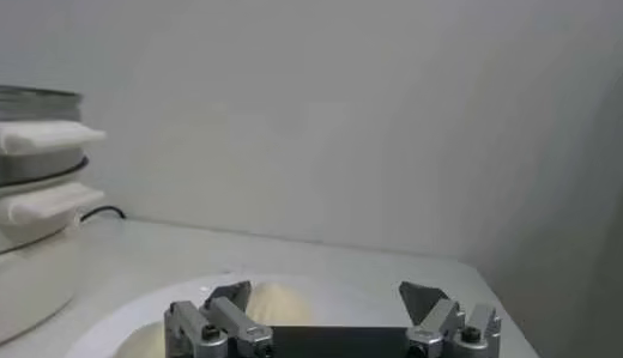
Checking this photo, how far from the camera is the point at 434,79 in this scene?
1.889 ft

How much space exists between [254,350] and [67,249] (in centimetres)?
32.1

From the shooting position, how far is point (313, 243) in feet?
2.14

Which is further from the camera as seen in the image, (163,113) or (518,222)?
(163,113)

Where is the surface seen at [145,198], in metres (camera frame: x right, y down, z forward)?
(-0.288, 0.034, 0.685)

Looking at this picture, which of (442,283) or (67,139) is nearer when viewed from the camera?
(67,139)

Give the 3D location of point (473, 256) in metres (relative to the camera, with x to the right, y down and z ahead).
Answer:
(0.252, 0.121, 0.611)

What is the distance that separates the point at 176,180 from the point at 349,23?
0.37 m

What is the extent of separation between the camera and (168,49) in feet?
2.09

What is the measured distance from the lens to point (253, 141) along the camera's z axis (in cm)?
63.4

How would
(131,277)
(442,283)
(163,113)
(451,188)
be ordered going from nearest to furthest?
1. (131,277)
2. (442,283)
3. (451,188)
4. (163,113)

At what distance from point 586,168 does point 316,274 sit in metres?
0.41

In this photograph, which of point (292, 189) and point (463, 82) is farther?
point (292, 189)

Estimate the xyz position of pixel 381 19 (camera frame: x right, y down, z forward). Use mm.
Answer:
(99, -225, 573)

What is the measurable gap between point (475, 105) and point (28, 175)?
1.767 ft

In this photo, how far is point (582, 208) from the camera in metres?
0.58

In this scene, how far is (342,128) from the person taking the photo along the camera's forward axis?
1.996ft

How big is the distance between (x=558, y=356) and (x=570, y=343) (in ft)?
0.09

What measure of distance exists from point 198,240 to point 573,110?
1.914 feet

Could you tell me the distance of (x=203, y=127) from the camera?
0.65m

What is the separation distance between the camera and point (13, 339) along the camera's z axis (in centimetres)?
35.1

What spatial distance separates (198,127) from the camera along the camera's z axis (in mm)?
648

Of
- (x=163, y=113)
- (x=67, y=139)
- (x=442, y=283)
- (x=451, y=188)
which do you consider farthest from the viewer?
(x=163, y=113)
